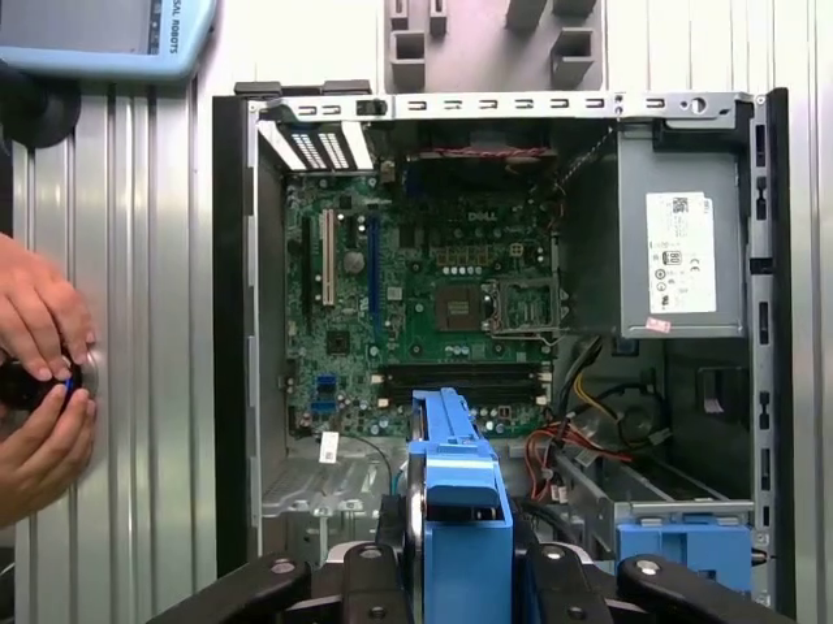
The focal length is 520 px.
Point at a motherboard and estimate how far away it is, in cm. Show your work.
Location: (426, 293)
Endpoints: (286, 306), (559, 306)
Span in the image = 559 − 286 = 273 px
True span ≈ 24.3 cm
Distance = focal length × true span ÷ span in the image = 520 × 24.3 ÷ 273 = 46.3 cm
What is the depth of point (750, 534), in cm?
31.6
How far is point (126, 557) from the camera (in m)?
0.492
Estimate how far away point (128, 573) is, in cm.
49.2
